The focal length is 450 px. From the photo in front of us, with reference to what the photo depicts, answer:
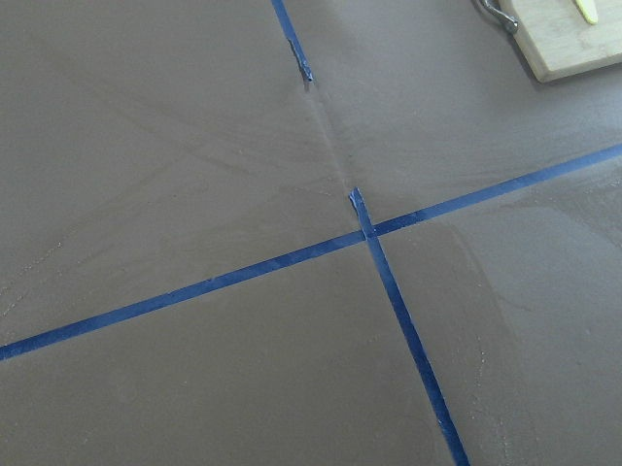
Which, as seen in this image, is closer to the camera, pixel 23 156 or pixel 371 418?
pixel 371 418

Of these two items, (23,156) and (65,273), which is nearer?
(65,273)

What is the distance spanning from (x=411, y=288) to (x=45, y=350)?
283 millimetres

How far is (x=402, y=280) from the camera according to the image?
36.8 centimetres

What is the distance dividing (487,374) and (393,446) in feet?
0.302

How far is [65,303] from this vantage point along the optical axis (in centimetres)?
34.4

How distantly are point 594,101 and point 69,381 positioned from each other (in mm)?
515

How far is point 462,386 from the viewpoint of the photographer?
0.347 meters

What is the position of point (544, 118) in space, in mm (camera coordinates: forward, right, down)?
(421, 218, -109)

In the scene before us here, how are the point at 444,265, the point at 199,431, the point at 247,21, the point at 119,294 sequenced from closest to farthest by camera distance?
the point at 199,431, the point at 119,294, the point at 444,265, the point at 247,21

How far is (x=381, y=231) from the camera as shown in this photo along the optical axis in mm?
378

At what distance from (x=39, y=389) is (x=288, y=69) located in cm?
33.1

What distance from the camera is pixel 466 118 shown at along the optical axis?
41.5cm

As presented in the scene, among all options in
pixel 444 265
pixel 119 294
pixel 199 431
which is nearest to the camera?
pixel 199 431

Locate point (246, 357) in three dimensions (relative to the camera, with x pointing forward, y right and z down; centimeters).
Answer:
(34.2, -4.9, 9.2)

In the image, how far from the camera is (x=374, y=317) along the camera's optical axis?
0.357 meters

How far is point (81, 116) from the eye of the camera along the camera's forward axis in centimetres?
38.8

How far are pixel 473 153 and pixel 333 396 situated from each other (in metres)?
0.242

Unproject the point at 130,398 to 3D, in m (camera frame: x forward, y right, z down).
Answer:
(0.328, -0.131, 0.119)

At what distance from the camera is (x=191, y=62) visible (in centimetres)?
41.1

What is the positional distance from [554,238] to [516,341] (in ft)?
0.320

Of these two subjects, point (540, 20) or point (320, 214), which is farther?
point (540, 20)

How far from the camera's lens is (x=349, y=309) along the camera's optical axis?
0.357 meters
